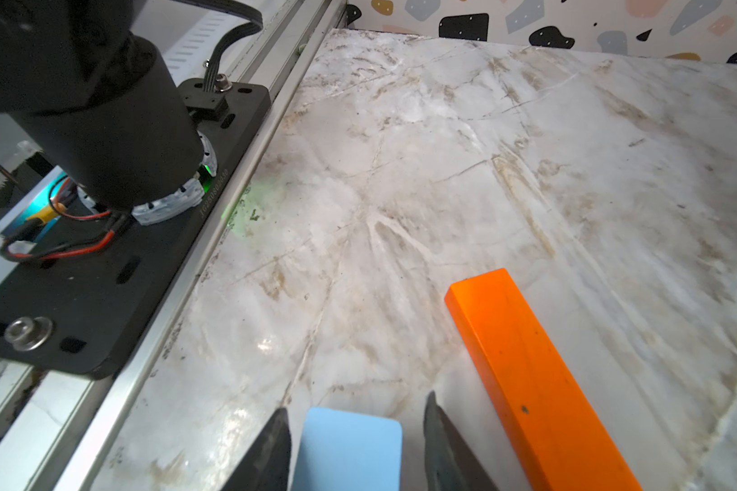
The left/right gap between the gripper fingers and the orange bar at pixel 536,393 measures 6.4 centimeters to the right.
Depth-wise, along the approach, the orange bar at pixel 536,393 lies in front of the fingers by 1.5 centimeters.
